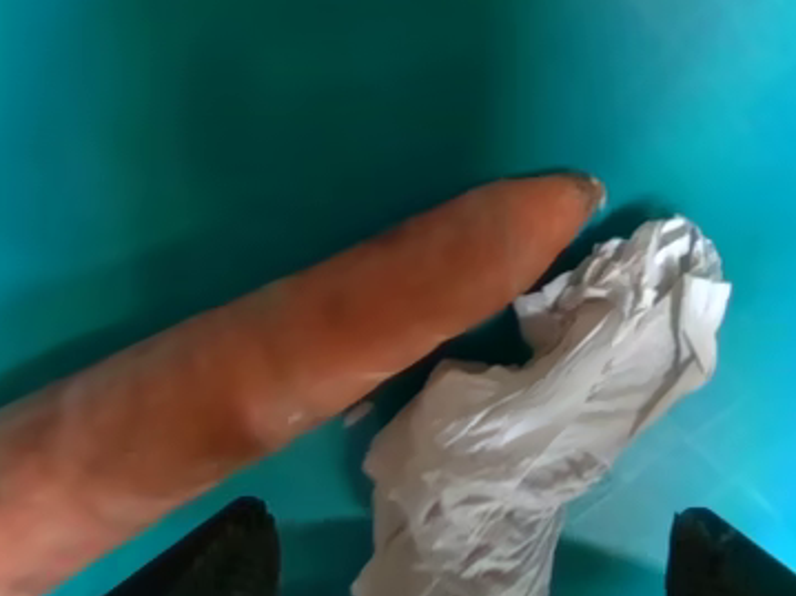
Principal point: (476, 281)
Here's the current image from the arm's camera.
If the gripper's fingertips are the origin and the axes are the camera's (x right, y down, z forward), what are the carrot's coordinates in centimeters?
(-5.9, -0.5, 0.0)

